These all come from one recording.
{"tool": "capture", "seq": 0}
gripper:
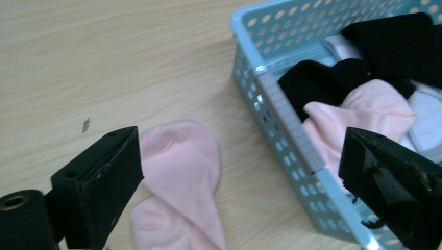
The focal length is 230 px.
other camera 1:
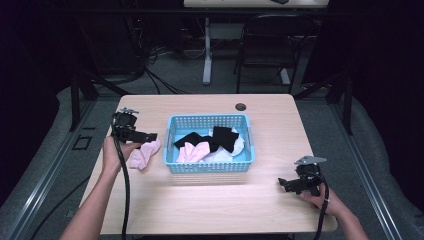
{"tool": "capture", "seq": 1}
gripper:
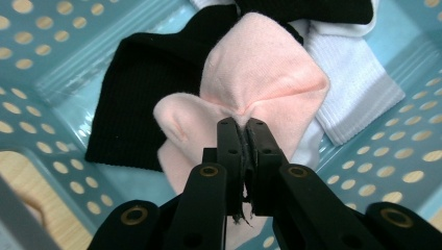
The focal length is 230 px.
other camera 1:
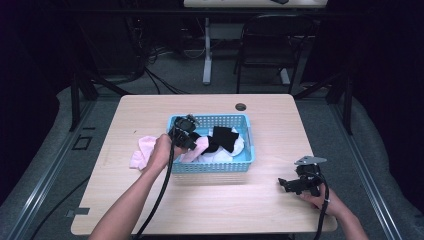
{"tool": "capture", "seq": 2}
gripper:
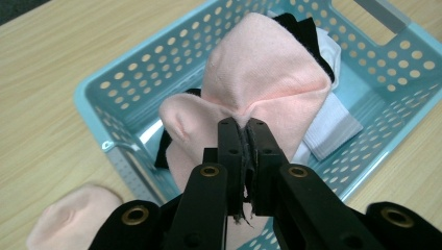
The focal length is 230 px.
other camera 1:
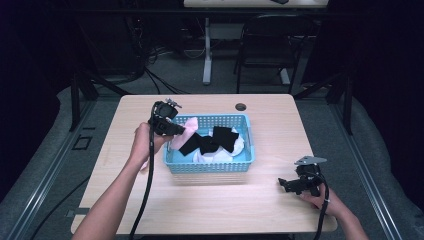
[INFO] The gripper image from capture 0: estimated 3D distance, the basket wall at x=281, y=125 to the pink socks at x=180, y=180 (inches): 4.5
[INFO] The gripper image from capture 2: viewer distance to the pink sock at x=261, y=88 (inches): 5.0
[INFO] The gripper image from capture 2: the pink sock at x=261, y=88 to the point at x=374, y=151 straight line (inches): 5.2
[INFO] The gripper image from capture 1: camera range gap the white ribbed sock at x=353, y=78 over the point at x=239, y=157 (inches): 3.7
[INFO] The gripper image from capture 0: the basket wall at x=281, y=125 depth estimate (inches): 6.4
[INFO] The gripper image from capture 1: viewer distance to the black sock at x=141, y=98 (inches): 6.5
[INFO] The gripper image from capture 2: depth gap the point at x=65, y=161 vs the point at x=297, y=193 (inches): 7.5
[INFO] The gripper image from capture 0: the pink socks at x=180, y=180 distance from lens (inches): 8.6
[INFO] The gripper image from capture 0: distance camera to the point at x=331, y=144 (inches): 8.7
